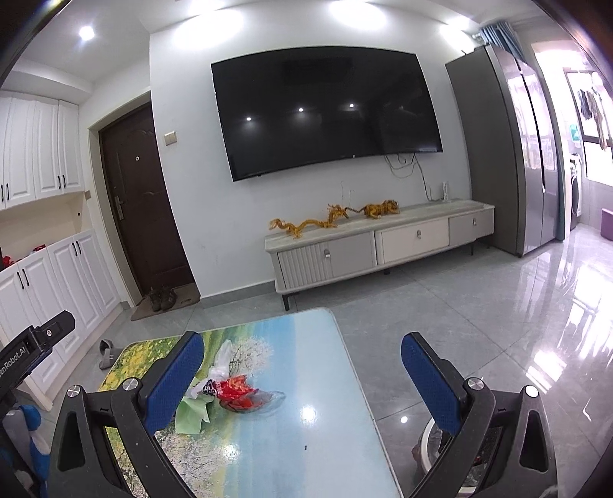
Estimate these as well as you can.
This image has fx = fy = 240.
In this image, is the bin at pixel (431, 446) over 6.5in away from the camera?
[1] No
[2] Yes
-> 2
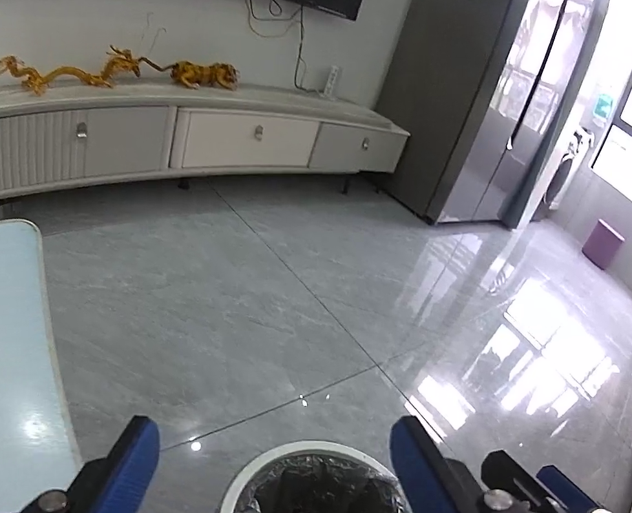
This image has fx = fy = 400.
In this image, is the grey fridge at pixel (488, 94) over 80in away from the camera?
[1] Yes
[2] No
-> 2
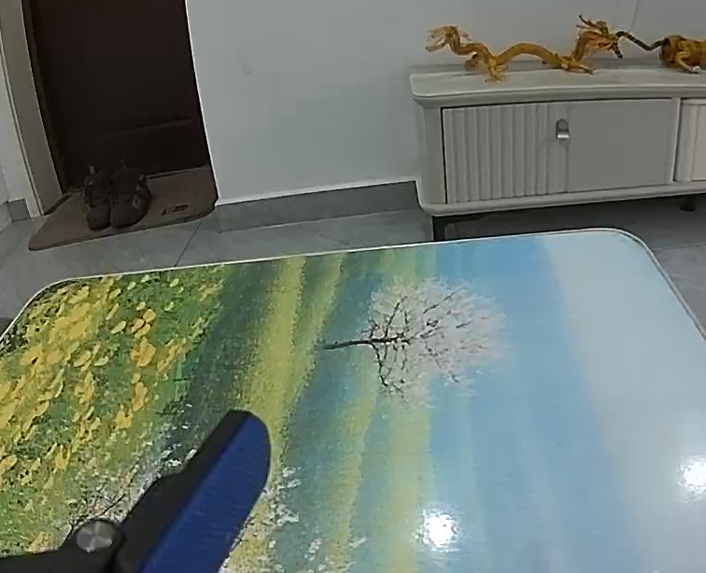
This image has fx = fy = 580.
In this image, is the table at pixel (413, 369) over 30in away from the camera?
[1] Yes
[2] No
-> 2
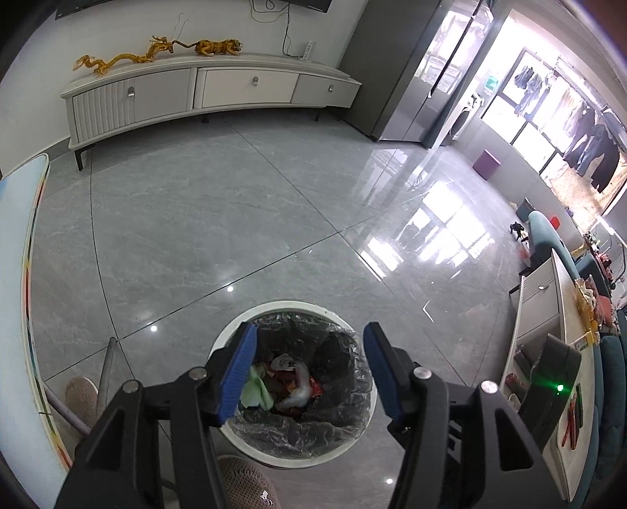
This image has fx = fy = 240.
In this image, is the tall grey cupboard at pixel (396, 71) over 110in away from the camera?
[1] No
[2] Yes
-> 1
